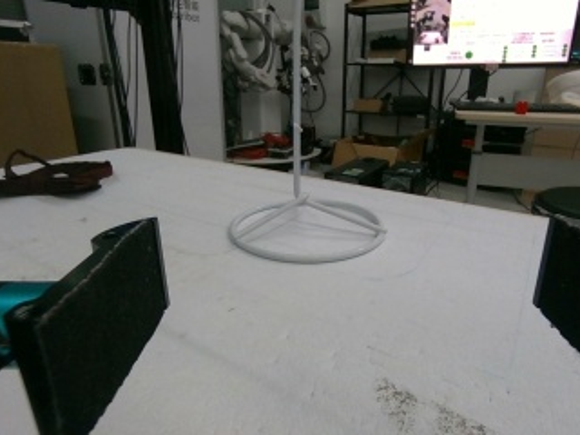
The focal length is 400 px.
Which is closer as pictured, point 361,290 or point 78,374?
point 78,374

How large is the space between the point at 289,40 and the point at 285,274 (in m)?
3.611

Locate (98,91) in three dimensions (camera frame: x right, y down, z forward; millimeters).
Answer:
(-1074, -710, 2257)

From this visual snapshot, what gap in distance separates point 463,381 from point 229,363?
11.1 cm

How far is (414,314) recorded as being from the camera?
229mm

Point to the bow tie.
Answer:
[46,176]

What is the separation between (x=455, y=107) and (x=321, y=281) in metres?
1.448

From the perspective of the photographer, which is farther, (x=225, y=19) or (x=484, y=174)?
(x=225, y=19)

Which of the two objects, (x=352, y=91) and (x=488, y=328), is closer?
(x=488, y=328)

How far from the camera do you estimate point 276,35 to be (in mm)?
3286

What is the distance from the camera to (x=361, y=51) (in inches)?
136.87

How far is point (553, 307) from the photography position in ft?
0.260

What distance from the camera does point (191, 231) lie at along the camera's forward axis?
1.159ft

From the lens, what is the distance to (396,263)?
288mm

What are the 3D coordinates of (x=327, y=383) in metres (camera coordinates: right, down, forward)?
(0.017, 0.076, 0.180)

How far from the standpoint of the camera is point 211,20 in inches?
102.28

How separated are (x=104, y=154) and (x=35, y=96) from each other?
1.471 meters

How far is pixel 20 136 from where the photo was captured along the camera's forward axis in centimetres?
179.5
